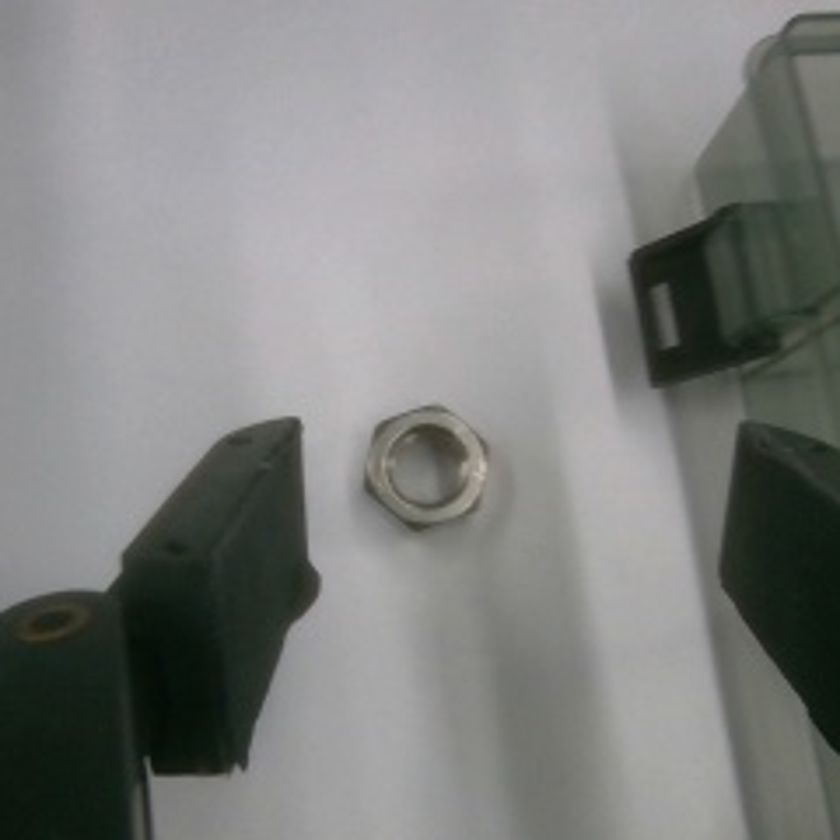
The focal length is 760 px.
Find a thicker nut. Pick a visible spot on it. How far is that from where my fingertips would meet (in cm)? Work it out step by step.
Where the fingertips would meet: at (507, 464), depth ~ 11.2 cm
Thicker nut: at (418, 516), depth ~ 13.2 cm
Forward = object depth - fingertip depth = 13.2 - 11.2 = 2.0 cm
Right of the fingertips ~ -1.4 cm
Down from the fingertips ~ 1.0 cm
Total distance = sqrt(forward**2 + right**2 + down**2) = sqrt(2.0**2 + (-1.4)**2 + 1.0**2) = 2.6 cm
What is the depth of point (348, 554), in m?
0.141
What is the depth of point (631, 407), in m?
0.151
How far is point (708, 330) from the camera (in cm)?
13.4
